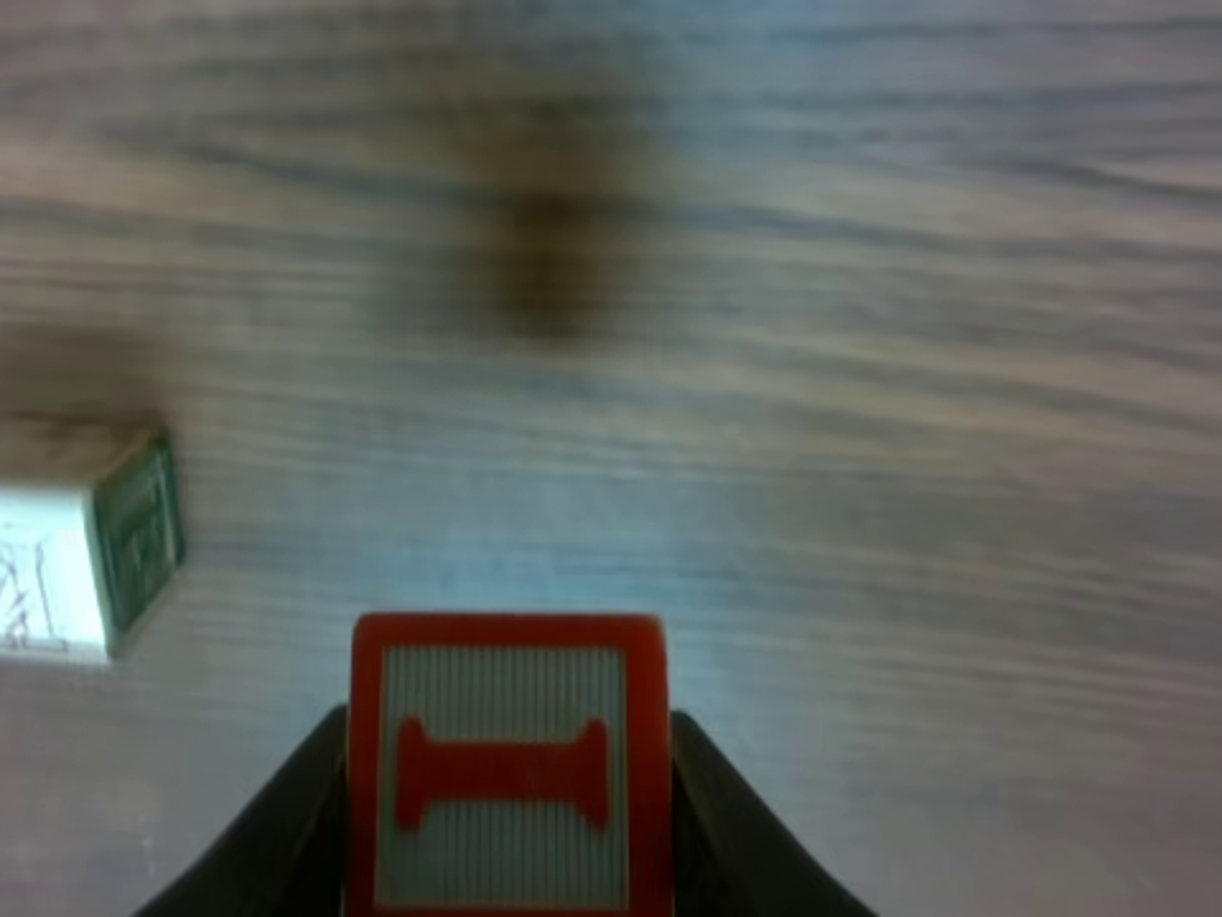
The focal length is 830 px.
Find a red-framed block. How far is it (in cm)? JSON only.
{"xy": [510, 765], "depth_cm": 7.7}
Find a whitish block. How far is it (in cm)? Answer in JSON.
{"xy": [42, 508], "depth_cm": 12.7}
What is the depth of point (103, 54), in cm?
13.0
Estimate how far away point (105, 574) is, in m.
0.133
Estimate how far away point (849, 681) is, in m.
0.165
